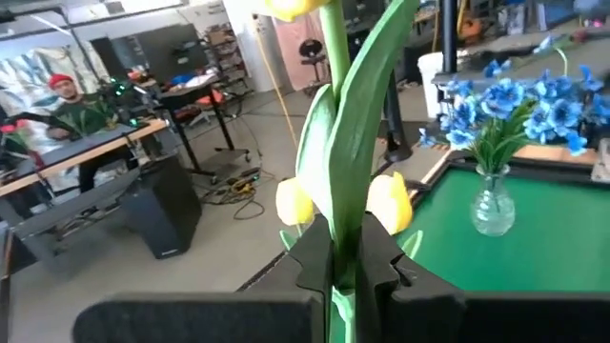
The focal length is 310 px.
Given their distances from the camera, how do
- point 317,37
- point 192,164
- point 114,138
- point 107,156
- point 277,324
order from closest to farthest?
point 277,324 < point 114,138 < point 107,156 < point 192,164 < point 317,37

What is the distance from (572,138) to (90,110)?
3.12 meters

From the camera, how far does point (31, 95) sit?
2578mm

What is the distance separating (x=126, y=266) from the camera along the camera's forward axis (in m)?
2.40

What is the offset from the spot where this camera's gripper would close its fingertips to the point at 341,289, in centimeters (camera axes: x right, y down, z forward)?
(0.0, 1.5, -1.8)

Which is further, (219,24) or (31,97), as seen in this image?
(219,24)

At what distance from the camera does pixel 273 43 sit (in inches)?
232.76

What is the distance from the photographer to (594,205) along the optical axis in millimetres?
580

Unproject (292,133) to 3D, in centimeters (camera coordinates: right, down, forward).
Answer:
(-21.0, -54.7, 416.6)

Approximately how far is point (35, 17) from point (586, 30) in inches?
161.06

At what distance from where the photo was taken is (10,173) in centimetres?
223.9

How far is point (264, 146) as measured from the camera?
4022 mm

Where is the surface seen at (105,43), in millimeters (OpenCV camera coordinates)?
(-2023, -1312, 3051)

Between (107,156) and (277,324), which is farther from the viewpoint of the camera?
(107,156)

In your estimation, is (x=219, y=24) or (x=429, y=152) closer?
(x=429, y=152)

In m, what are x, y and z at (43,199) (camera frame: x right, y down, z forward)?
(-2.004, 0.191, 2.313)

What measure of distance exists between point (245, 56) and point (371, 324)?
258.63 inches

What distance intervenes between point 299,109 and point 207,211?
108.02 inches

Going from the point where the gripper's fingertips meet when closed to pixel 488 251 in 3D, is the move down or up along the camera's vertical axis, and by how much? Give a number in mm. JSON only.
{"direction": "down", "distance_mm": 120}

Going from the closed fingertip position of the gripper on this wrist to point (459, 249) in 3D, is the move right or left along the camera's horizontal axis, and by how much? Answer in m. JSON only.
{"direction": "right", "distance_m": 0.276}

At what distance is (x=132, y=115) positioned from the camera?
2819 millimetres

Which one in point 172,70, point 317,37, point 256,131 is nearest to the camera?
point 172,70

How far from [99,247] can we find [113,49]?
1964 mm

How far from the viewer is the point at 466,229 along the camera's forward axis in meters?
0.62

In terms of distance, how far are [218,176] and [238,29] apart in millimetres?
3677

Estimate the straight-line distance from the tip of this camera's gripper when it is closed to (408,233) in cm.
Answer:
58.7

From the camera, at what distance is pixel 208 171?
3.46 meters
